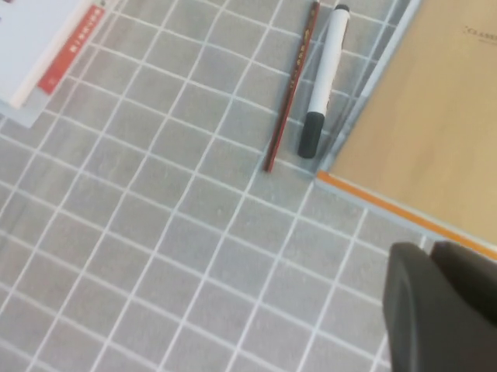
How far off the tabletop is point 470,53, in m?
Its height is 0.028 m.
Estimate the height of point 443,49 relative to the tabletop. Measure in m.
It's 0.026 m up.
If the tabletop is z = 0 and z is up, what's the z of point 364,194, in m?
It's 0.017 m up.
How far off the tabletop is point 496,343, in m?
Its height is 0.292 m.
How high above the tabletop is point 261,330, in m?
It's 0.000 m up.
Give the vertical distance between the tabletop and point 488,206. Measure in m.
It's 0.028 m up.
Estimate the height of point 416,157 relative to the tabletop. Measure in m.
Its height is 0.026 m.
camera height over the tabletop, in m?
The camera is at 0.376 m.
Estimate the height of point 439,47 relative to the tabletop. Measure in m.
It's 0.026 m up.
